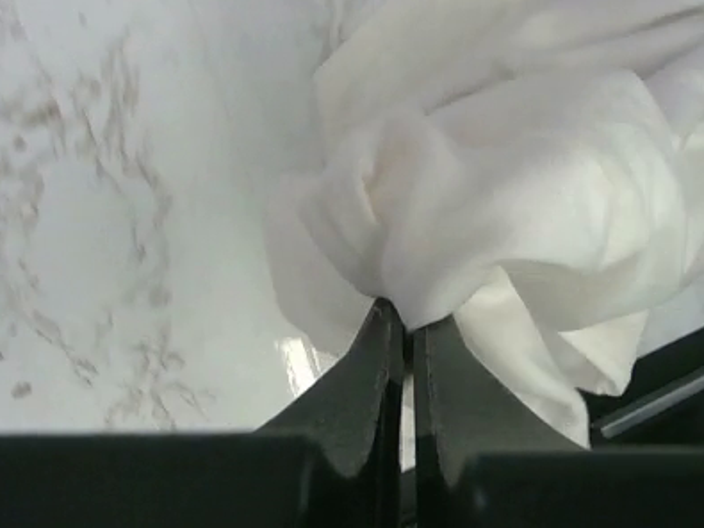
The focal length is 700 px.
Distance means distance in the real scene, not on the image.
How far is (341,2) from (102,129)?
0.20 metres

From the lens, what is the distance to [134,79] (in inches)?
18.50

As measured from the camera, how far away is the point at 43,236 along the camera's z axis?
44.4 cm

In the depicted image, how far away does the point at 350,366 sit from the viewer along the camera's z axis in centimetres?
10.4

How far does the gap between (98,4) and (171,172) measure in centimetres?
12.1

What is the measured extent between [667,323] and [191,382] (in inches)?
15.42

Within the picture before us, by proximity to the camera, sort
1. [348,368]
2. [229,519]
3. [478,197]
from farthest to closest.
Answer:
1. [478,197]
2. [348,368]
3. [229,519]

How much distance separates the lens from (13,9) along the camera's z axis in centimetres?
45.3

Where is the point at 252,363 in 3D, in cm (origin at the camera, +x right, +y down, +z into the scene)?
(-6.5, 6.5, 47.4)

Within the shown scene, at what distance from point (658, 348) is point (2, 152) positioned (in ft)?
1.68

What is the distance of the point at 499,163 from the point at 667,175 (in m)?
0.05

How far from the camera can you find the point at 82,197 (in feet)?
1.49

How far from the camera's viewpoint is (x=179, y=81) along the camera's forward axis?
47.9cm

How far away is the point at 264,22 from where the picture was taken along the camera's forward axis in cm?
50.1

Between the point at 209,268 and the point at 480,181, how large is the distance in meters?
0.34

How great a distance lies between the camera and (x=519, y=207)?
0.15m

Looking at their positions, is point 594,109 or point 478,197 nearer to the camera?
point 478,197

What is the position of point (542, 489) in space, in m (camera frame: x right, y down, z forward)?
(0.009, 0.010, 0.032)

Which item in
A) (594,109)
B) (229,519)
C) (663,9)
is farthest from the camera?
(663,9)

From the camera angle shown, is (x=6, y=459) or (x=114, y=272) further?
(x=114, y=272)

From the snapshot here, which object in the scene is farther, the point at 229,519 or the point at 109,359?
the point at 109,359

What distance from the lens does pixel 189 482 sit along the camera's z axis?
0.112ft

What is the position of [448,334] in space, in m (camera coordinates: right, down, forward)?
(0.016, 0.012, 0.117)
